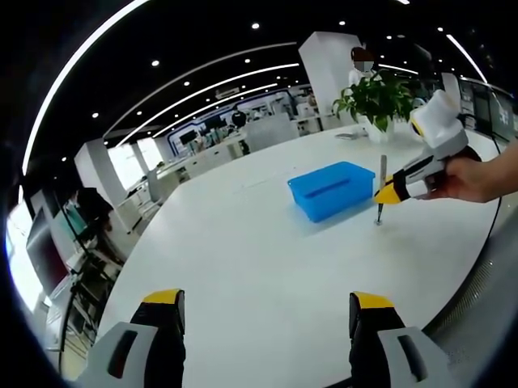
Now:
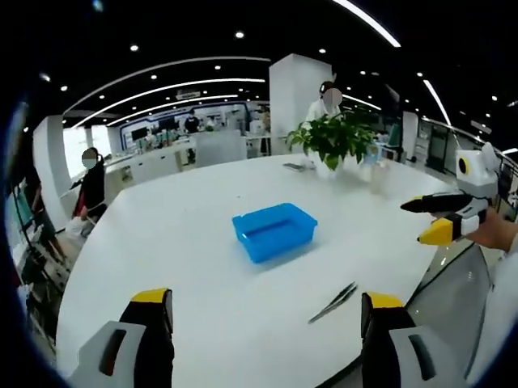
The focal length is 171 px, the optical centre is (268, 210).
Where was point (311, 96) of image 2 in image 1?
[348, 70]
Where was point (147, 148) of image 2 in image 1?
[199, 149]
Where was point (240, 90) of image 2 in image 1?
[278, 78]
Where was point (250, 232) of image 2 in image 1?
[308, 194]
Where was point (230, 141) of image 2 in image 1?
[280, 125]
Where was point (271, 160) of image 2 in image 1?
[323, 134]
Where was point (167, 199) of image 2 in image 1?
[224, 182]
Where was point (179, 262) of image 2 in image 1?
[235, 231]
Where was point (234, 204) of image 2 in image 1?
[290, 175]
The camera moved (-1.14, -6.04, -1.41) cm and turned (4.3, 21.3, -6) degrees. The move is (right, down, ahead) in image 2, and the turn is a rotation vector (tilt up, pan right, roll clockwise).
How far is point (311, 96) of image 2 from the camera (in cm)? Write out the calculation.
Same point in image 1: (348, 70)
Lens distortion: too large to triangulate
Depth ≈ 262.9 cm
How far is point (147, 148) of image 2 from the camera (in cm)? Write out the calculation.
Same point in image 1: (199, 149)
Lens distortion: too large to triangulate
Depth ≈ 385.3 cm
